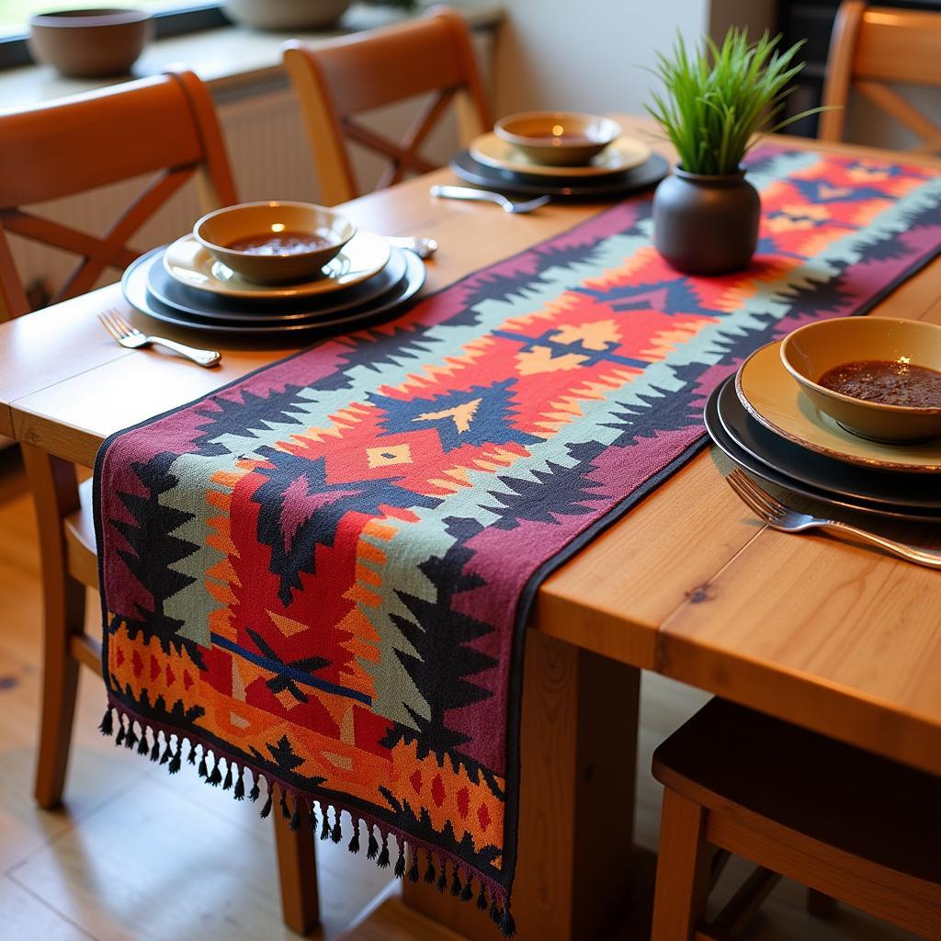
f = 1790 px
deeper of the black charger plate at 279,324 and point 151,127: Point 151,127.
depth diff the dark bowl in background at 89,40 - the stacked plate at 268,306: 1.1 m.
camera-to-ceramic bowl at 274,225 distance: 1.7 m.
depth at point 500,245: 1.8 m.
